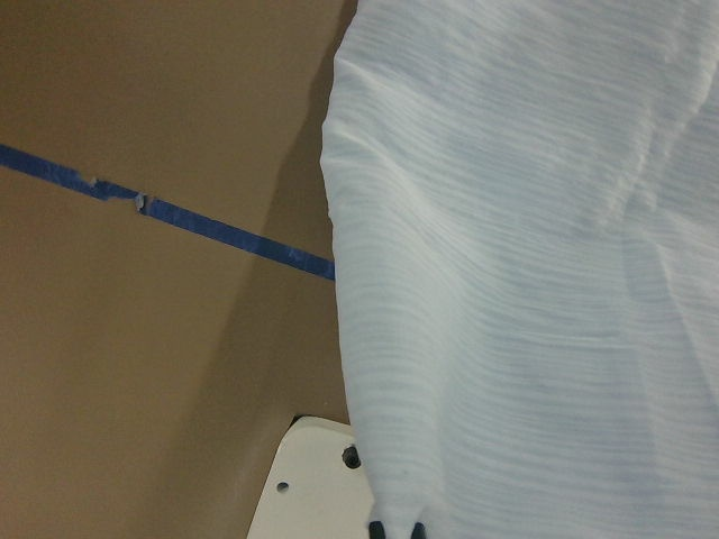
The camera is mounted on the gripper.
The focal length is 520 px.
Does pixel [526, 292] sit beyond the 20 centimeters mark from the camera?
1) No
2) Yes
2
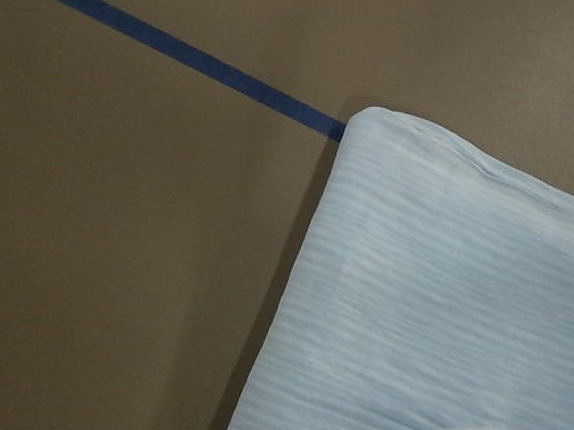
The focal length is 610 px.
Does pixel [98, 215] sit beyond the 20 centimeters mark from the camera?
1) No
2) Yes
2
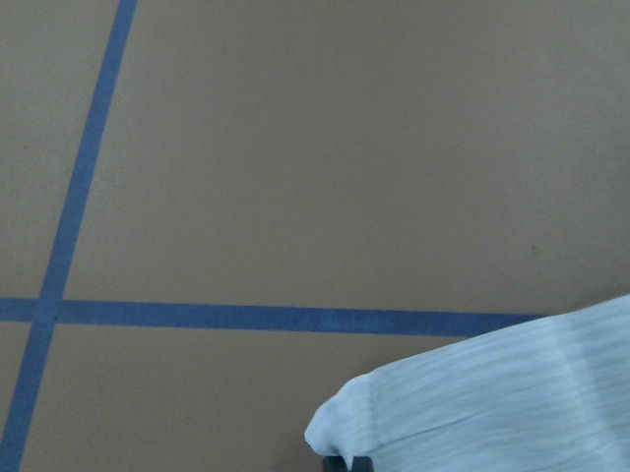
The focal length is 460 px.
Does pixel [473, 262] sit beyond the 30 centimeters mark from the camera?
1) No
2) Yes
1
